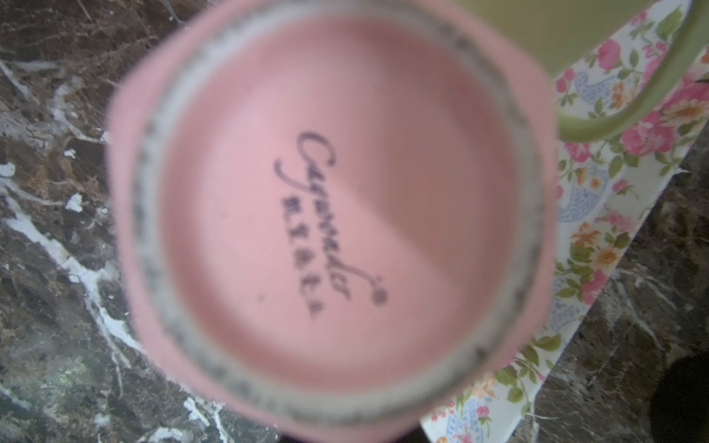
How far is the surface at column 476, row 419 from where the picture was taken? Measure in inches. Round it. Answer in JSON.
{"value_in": 6}
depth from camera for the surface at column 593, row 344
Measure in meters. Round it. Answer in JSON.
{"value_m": 0.16}
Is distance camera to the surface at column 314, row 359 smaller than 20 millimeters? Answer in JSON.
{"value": false}
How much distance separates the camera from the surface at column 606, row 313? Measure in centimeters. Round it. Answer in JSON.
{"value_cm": 16}
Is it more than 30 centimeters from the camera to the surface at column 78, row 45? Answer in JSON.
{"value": false}
